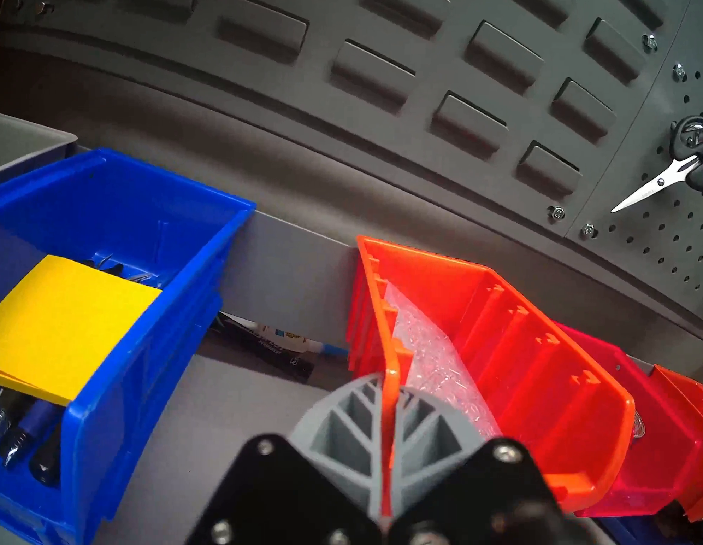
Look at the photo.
what is distance of the light grey rail located at (293, 249) to the camera
In centimeters, please. Return JSON.
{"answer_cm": 23.1}

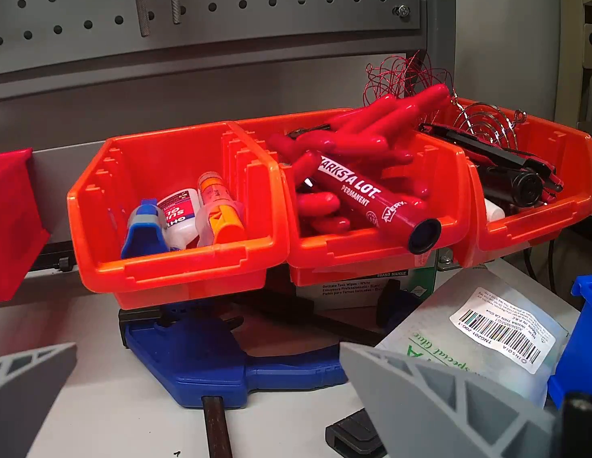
what is distance of pixel (17, 173) to the camera
In centimeters, please. Return JSON.
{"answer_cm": 24.7}

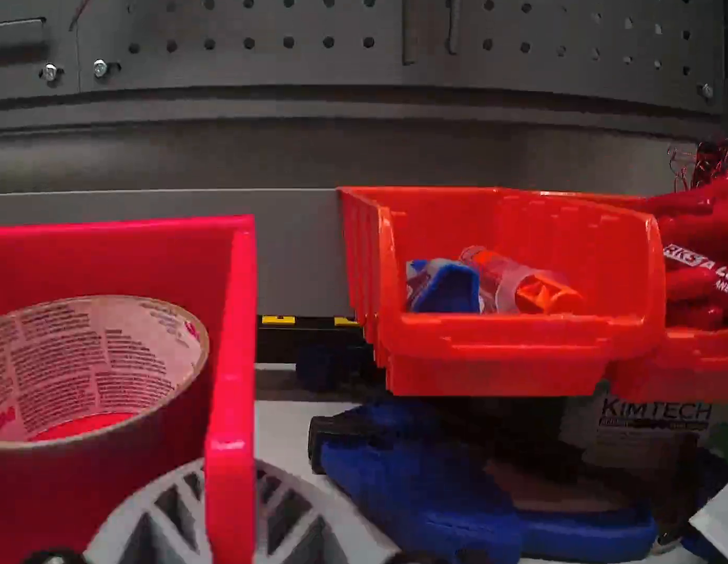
what is distance of pixel (17, 9) to the camera
In centimeters, please. Return JSON.
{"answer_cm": 29.2}

